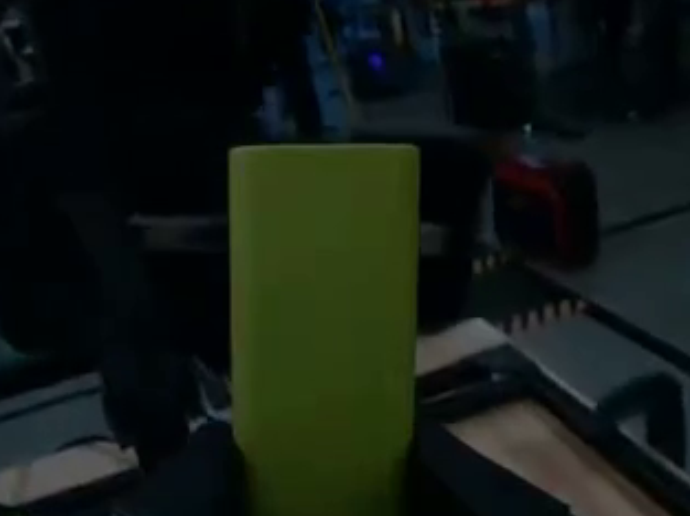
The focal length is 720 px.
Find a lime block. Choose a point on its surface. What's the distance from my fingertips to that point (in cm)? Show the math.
Where the fingertips would meet: at (319, 451), depth: about 10.9 cm
Lime block: at (325, 371), depth: about 9.5 cm
Ahead = object depth - fingertip depth = 9.5 - 10.9 = -1.4 cm
Right of the fingertips: about -0.1 cm
Down from the fingertips: about -1.3 cm
Total distance = sqrt(ahead^2 + right^2 + down^2) = sqrt((-1.4)^2 + (-0.1)^2 + (-1.3)^2) = 1.9 cm
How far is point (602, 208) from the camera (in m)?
3.34
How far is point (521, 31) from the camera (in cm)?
467.9
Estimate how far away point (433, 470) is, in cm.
8.7
